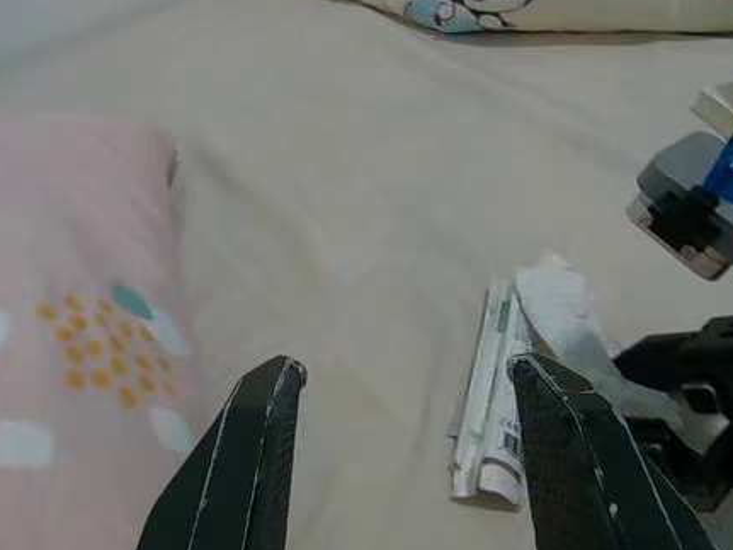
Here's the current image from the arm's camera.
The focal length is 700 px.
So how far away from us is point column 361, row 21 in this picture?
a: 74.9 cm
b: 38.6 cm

a

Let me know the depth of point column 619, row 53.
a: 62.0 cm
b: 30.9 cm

a

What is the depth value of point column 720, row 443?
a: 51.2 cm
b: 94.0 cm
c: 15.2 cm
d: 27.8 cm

d

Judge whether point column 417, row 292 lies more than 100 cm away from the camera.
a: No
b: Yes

a

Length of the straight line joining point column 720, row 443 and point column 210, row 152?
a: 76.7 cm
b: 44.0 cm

b

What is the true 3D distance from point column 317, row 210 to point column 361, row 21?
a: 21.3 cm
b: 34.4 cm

b

